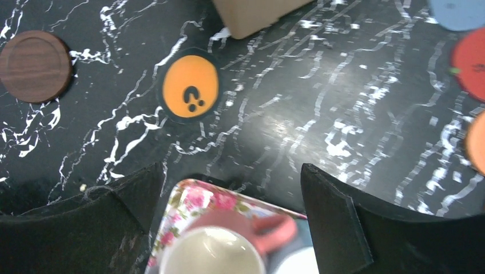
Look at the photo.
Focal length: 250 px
How wide is the yellow-orange coaster at pixel (189, 96), for grasping purposes, in cm? Return JSON.
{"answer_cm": 8.0}

how far away is the red coaster at pixel (469, 53) from the camera in this shot
(in cm) Return JSON.
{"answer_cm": 28.1}

How far does the dark brown coaster at pixel (36, 68) lie from the point of view of this shot, in cm? Return JSON.
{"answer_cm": 30.0}

camera to the yellow-orange coaster at pixel (189, 96) distance pls
(in cm) Return JSON.
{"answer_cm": 29.7}

How far is the dark brown coaster at pixel (36, 68) located from the tan toolbox at pixel (248, 15), in cm? Return JSON.
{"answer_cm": 26.9}

